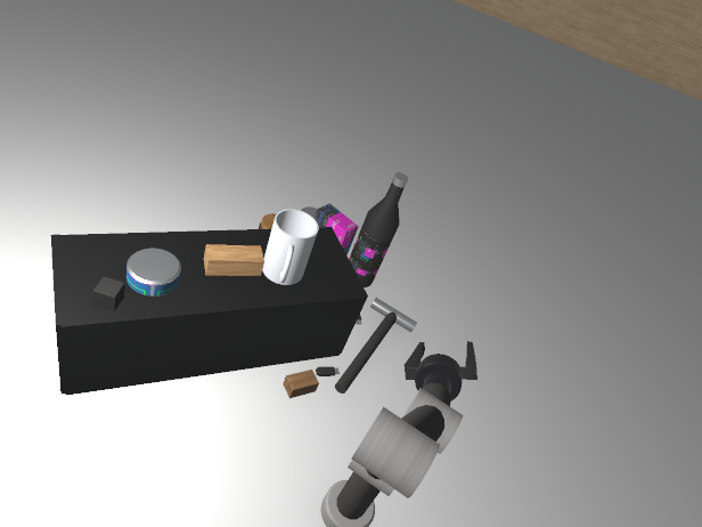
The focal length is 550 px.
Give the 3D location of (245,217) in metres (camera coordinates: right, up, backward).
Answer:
(-0.267, 0.116, -1.395)

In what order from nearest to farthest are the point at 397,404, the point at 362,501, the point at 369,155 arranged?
the point at 362,501 < the point at 397,404 < the point at 369,155

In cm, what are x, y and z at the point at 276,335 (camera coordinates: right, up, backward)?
(-13.9, -13.5, -102.5)

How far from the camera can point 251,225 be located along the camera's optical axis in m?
1.379

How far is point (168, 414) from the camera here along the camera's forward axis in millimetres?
950

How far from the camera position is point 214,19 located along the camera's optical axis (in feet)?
7.333

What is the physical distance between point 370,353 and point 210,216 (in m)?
0.530

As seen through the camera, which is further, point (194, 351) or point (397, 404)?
point (397, 404)

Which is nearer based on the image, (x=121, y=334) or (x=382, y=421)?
(x=382, y=421)

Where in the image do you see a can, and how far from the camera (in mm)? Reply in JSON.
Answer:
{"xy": [153, 272], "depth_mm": 888}

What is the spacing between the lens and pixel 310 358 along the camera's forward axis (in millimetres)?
1127

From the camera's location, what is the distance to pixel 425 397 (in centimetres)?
78.8

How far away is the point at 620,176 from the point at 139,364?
2.074 metres

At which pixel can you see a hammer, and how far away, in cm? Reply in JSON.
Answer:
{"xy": [374, 341], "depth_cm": 118.4}

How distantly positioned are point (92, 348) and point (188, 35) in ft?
5.112

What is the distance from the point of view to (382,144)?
1.891 m

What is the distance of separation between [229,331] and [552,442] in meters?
0.711

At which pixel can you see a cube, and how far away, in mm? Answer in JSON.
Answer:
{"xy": [108, 293], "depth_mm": 832}

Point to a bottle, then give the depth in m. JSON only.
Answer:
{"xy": [377, 233], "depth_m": 1.223}

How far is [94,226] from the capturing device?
1.217m

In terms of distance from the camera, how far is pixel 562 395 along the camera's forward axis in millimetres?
1274
